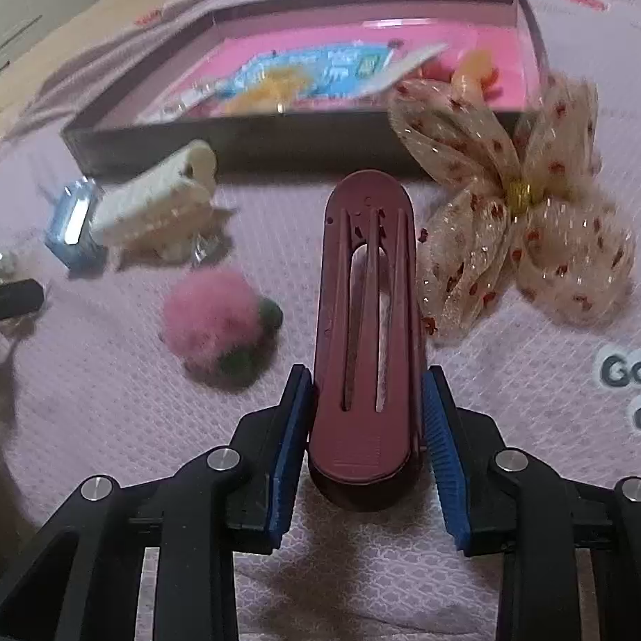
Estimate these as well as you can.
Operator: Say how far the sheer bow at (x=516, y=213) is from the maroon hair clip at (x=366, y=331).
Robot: ~7.2 cm.
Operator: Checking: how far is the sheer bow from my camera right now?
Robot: ~14.8 cm.
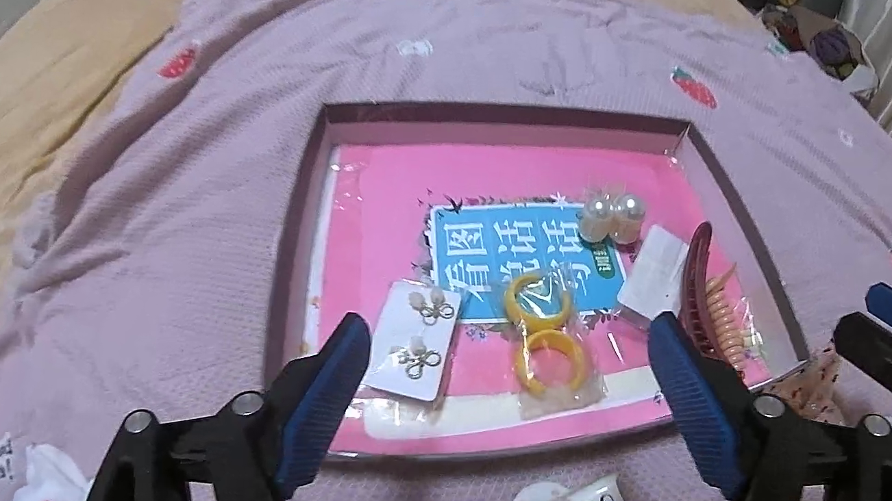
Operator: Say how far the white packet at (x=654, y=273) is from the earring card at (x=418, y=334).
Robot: ~14.7 cm.
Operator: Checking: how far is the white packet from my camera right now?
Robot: ~25.1 cm.
